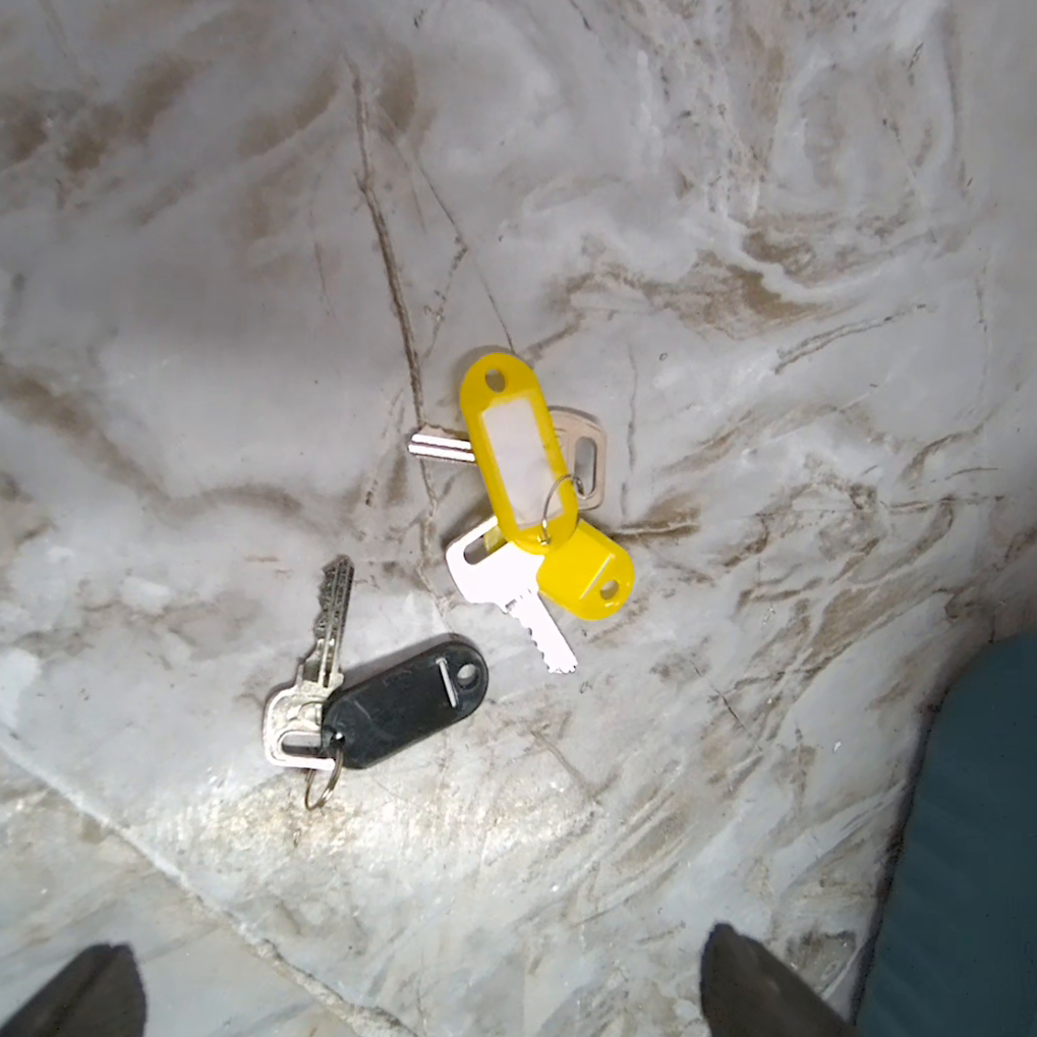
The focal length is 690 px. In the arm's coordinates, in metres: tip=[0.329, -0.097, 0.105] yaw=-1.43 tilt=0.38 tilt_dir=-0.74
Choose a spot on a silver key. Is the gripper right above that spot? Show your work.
Silver key: at (499, 581)
Going straight down, the gripper lands at: (324, 714)
Offset right in the picture ≈ 0.049 m
Offset up in the picture ≈ 0.029 m
Picture right, in the arm's axes = (cos(yaw), sin(yaw)) = (cos(-1.43), sin(-1.43)) = (0.140, -0.990)
Picture up, in the arm's axes = (-sin(yaw), cos(yaw)) = (0.990, 0.140)
Move = offset right * picture right + offset up * picture up = 0.049 * (0.140, -0.990) + 0.029 * (0.990, 0.140) = (0.036, -0.044) m
Target = tip + move = (0.329, -0.097) + (0.036, -0.044) = (0.365, -0.141) m
Distance to move = sqrt(0.036^2 + (-0.044)^2) = 0.057 m
Lined up (within 0.02 m)? 0.057 >= 0.02, so no
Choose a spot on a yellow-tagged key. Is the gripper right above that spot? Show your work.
Yellow-tagged key: at (512, 433)
Going straight down, the gripper lands at: (324, 714)
Offset right in the picture ≈ 0.049 m
Offset up in the picture ≈ 0.067 m
Picture right, in the arm's axes = (cos(yaw), sin(yaw)) = (cos(-1.43), sin(-1.43)) = (0.140, -0.990)
Picture up, in the arm's axes = (-sin(yaw), cos(yaw)) = (0.990, 0.140)
Move = offset right * picture right + offset up * picture up = 0.049 * (0.140, -0.990) + 0.067 * (0.990, 0.140) = (0.073, -0.039) m
Target = tip + move = (0.329, -0.097) + (0.073, -0.039) = (0.402, -0.136) m
Distance to move = sqrt(0.073^2 + (-0.039)^2) = 0.083 m
Lined up (within 0.02 m)? 0.083 >= 0.02, so no
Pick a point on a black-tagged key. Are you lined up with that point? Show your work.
Black-tagged key: at (417, 696)
Going straight down, the gripper lands at: (324, 714)
Offset right in the picture ≈ 0.025 m
Offset up in the picture ≈ 0.001 m
Picture right, in the arm's axes = (cos(yaw), sin(yaw)) = (cos(-1.43), sin(-1.43)) = (0.140, -0.990)
Picture up, in the arm's axes = (-sin(yaw), cos(yaw)) = (0.990, 0.140)
Move = offset right * picture right + offset up * picture up = 0.025 * (0.140, -0.990) + 0.001 * (0.990, 0.140) = (0.004, -0.025) m
Target = tip + move = (0.329, -0.097) + (0.004, -0.025) = (0.333, -0.122) m
Distance to move = sqrt(0.004^2 + (-0.025)^2) = 0.025 m
Lined up (within 0.02 m)? 0.025 >= 0.02, so no
